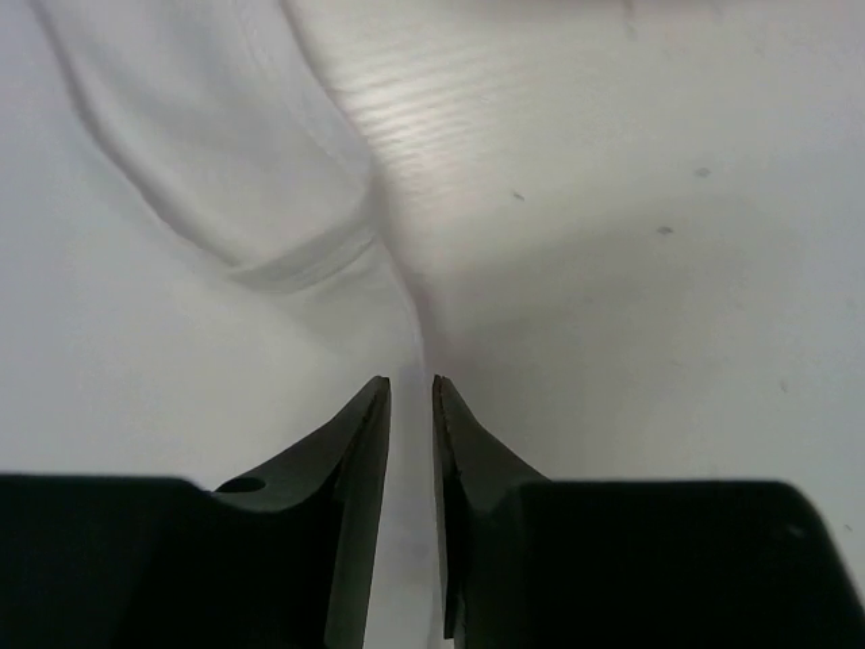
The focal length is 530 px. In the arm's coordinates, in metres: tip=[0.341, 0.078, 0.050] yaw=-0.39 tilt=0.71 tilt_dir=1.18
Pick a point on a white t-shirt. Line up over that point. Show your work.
White t-shirt: pixel (203, 291)
Spot straight below the gripper: (415, 358)
Gap right in the picture ~ -0.075 m
Gap up in the picture ~ 0.024 m
Picture right, in the arm's axes = (cos(yaw), sin(yaw)) = (cos(-0.39), sin(-0.39)) = (0.925, -0.380)
Picture up, in the arm's axes = (-sin(yaw), cos(yaw)) = (0.380, 0.925)
Move = gap right * picture right + gap up * picture up = -0.075 * (0.925, -0.380) + 0.024 * (0.380, 0.925) = (-0.060, 0.051) m
New position = tip + move = (0.341, 0.078) + (-0.060, 0.051) = (0.281, 0.129) m
Distance to move = sqrt((-0.060)**2 + 0.051**2) = 0.079 m
Lined up before moving (within 0.02 m)? 0.079 >= 0.02, so no
